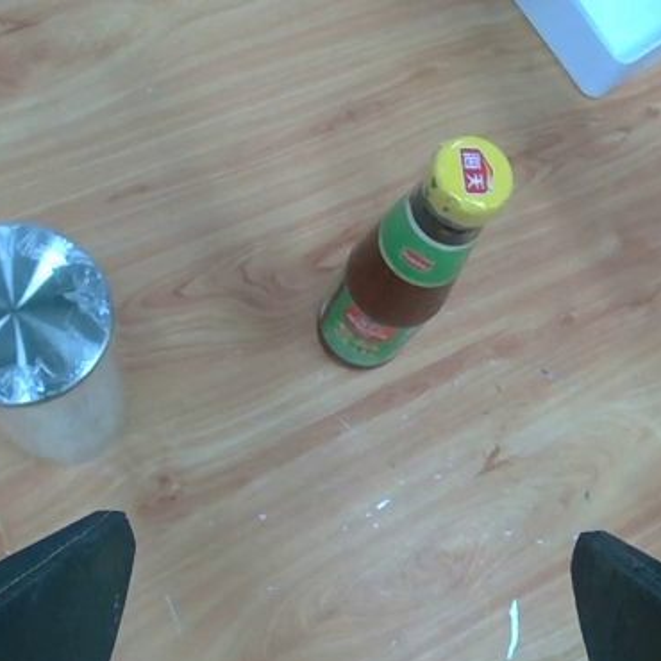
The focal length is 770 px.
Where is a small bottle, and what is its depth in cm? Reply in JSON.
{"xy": [408, 258], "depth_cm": 33.0}
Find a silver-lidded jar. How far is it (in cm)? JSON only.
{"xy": [13, 317], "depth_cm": 27.4}
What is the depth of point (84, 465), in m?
0.417
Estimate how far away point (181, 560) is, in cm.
42.0
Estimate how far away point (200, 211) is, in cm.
46.1
